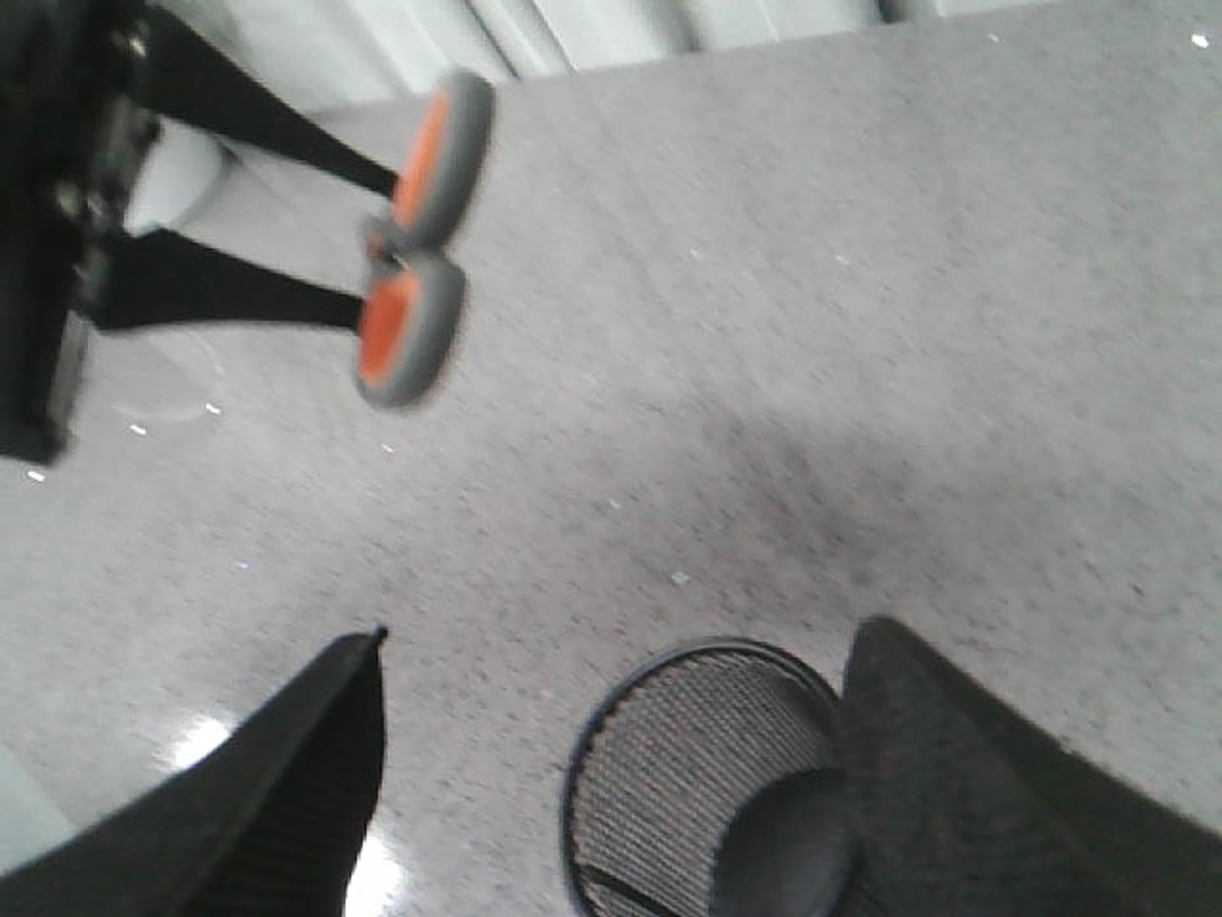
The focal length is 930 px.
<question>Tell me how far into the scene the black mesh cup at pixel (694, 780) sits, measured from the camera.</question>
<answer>Seen from the camera, the black mesh cup at pixel (694, 780) lies at a depth of 31.4 cm.</answer>
